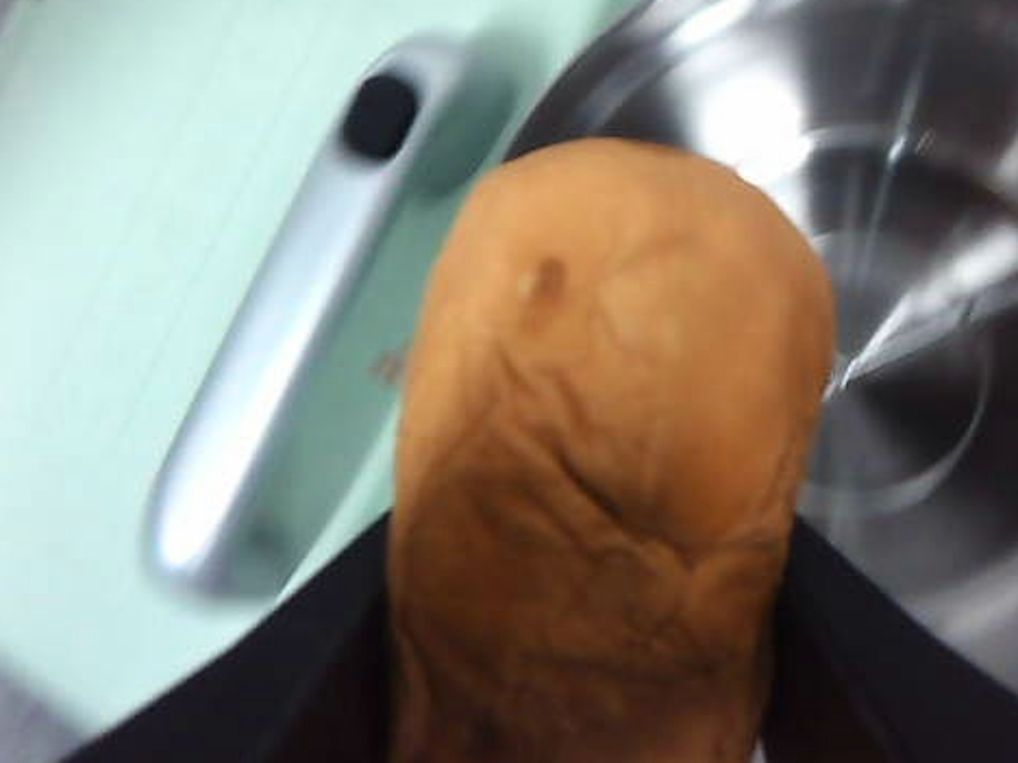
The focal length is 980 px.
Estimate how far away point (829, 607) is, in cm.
9.1
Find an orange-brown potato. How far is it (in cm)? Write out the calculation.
Pixel: (607, 472)
Endpoints: (396, 463), (792, 520)
Size in the image = sqrt((792 - 396)**2 + (520 - 463)**2) = 400 px
Actual size ~ 3.9 cm
Depth = focal length * actual size / size in the image = 980 * 3.9 / 400 = 9.6 cm
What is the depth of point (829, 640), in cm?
8.4
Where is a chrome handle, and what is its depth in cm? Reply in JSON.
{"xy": [292, 383], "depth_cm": 21.2}
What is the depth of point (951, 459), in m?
0.240
